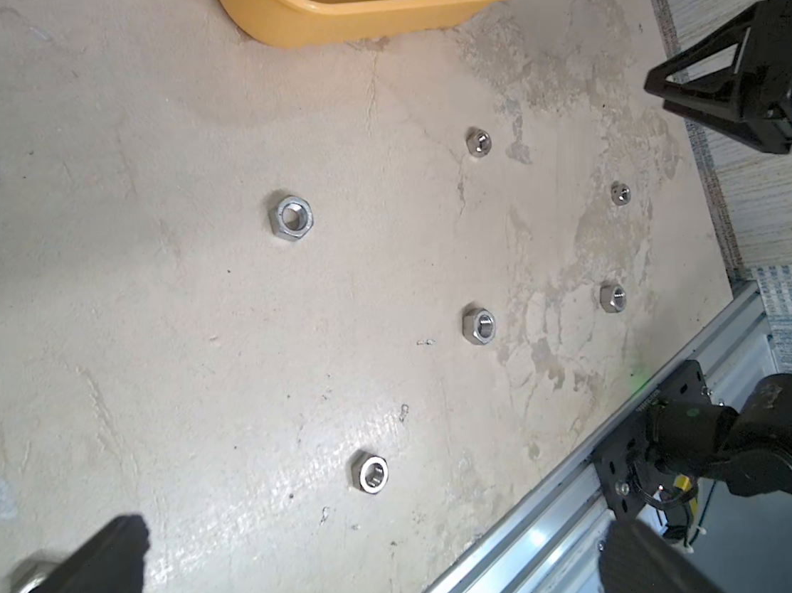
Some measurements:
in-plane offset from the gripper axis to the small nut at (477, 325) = 0.070m to the right, 0.109m down.
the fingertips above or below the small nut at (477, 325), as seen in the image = Below.
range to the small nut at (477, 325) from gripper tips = 0.274m.
